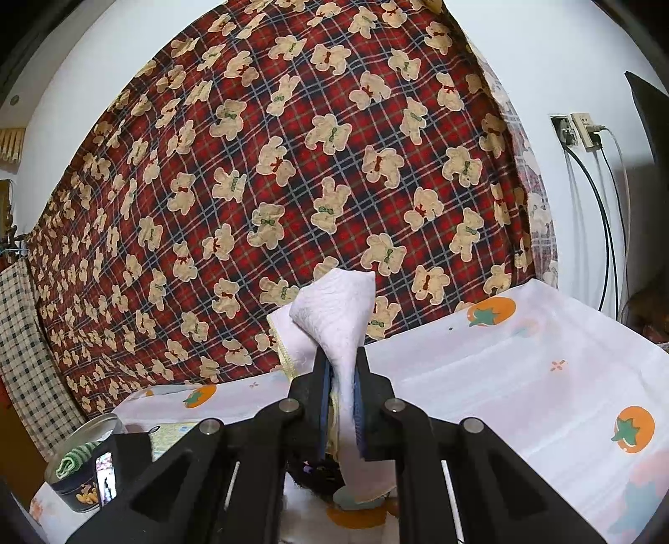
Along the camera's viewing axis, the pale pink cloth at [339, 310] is 10.9 centimeters out.
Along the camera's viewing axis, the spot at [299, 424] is 7.1 centimeters out.
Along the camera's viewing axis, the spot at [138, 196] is 37.5 centimeters out.
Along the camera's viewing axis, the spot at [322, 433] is 6.8 centimeters out.
